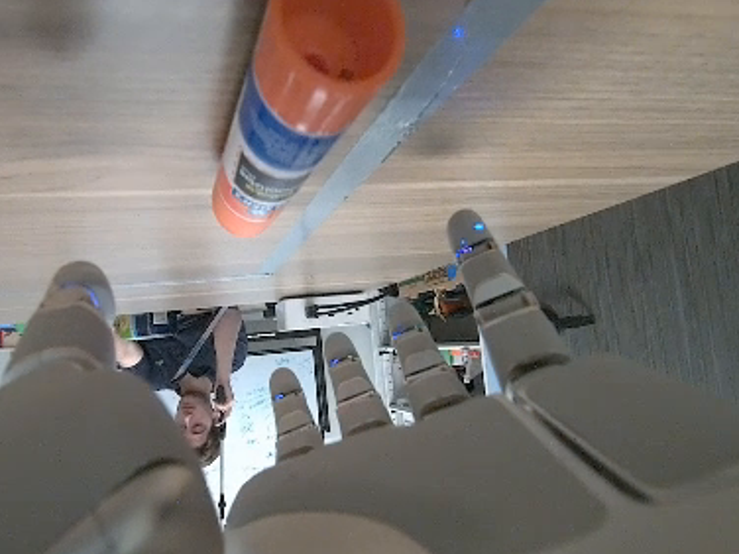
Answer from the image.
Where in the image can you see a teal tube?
Not in this picture.

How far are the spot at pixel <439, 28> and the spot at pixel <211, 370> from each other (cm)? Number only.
171

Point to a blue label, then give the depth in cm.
<285, 140>, 10 cm

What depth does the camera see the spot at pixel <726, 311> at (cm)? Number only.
119

